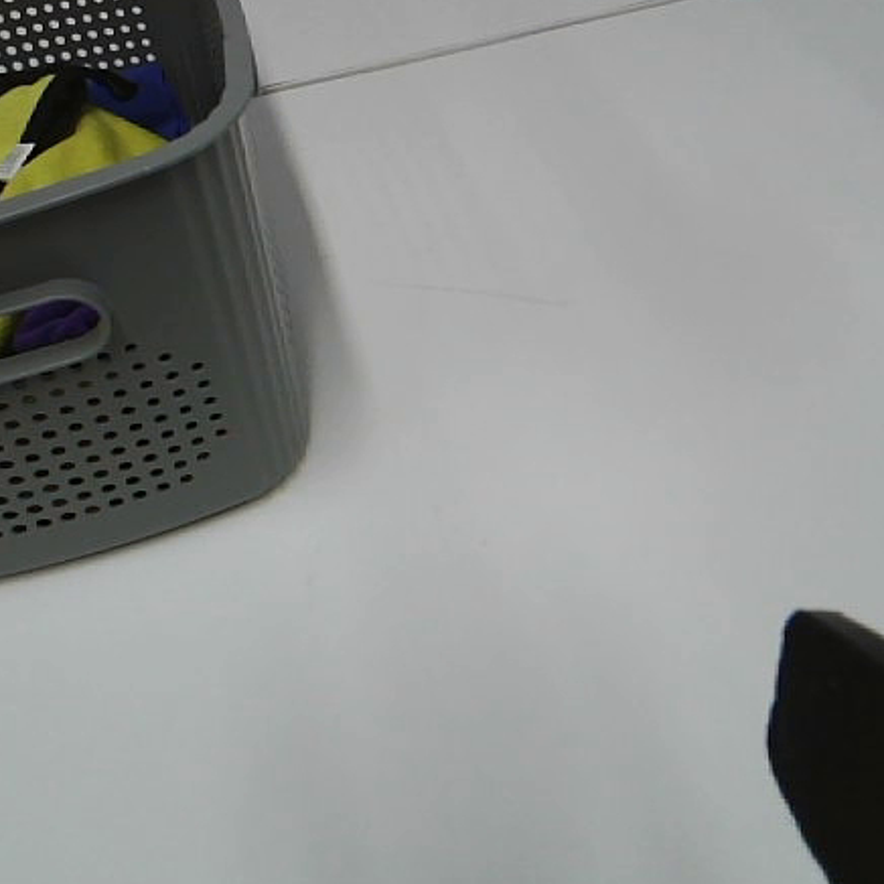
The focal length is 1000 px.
Q: Is the grey perforated basket near (31, 392) still farther away than 100 mm along the line the tool tip is pointing?
A: Yes.
Q: Do we move right or left to line up with the grey perforated basket near (31, 392)?
A: Left.
